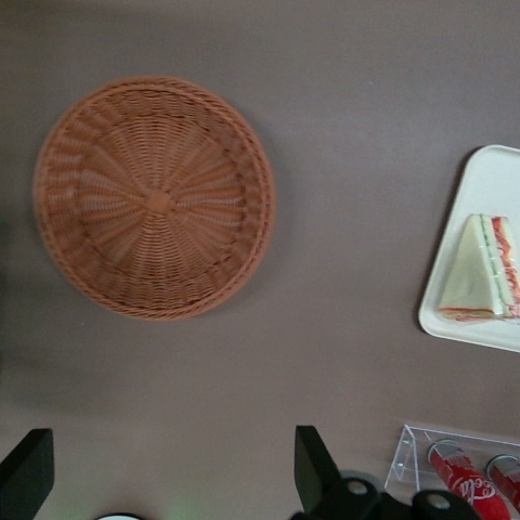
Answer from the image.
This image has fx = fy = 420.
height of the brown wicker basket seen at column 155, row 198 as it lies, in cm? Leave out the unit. 5.3
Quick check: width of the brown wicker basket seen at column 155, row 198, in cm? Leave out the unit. 28.9
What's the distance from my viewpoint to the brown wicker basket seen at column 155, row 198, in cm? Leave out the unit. 54.6
